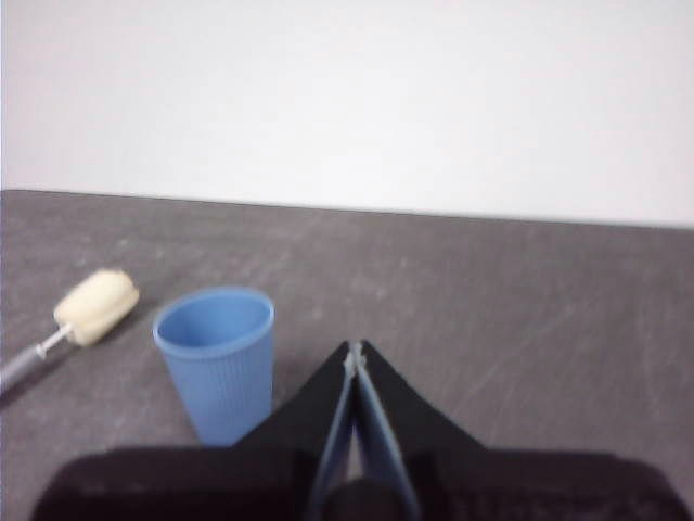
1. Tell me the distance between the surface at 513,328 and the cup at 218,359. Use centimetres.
31.9 cm
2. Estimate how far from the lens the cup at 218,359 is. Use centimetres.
31.8 cm
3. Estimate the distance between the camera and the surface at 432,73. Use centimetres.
70.4 cm
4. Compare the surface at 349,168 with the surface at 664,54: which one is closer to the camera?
the surface at 664,54
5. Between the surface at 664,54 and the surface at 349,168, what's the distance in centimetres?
45.9 cm
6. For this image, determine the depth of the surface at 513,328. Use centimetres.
51.1 cm
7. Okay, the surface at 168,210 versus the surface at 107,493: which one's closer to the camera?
the surface at 107,493
